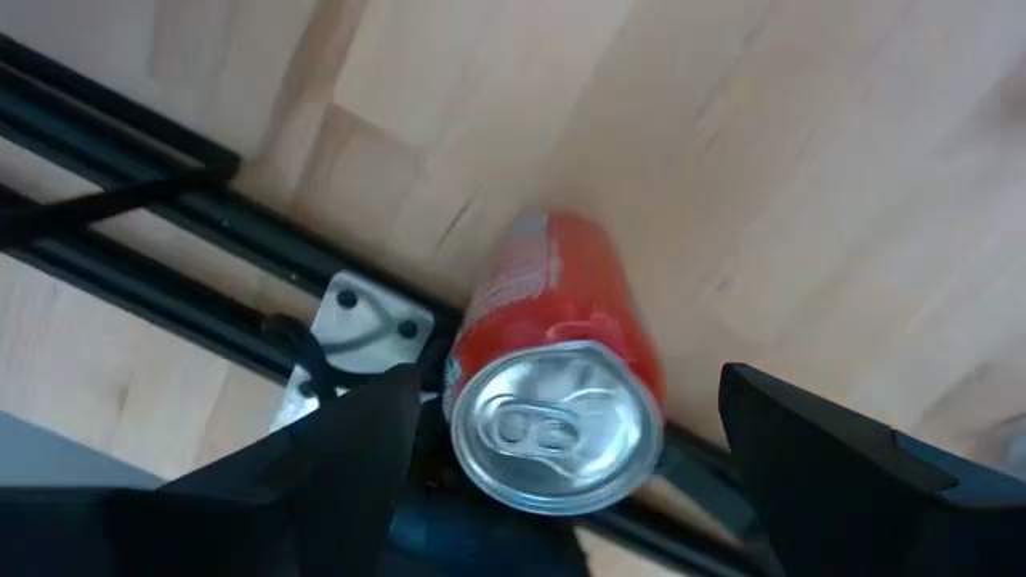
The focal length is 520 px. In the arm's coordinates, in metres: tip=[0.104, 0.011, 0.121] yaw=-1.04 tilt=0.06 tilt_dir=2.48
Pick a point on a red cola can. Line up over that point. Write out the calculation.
Red cola can: pixel (553, 399)
Spot straight below the gripper: (563, 338)
Gap right in the picture: about -0.003 m
Gap up in the picture: about -0.017 m
Picture right, in the arm's axes = (cos(yaw), sin(yaw)) = (cos(-1.04), sin(-1.04)) = (0.506, -0.862)
Picture up, in the arm's axes = (-sin(yaw), cos(yaw)) = (0.862, 0.506)
Move = gap right * picture right + gap up * picture up = -0.003 * (0.506, -0.862) + (-0.017) * (0.862, 0.506) = (-0.016, -0.006) m
Target = tip + move = (0.104, 0.011) + (-0.016, -0.006) = (0.088, 0.005) m
Length of the move = sqrt((-0.016)^2 + (-0.006)^2) = 0.017 m
Lined up already (within 0.02 m)? 0.017 < 0.02, so yes
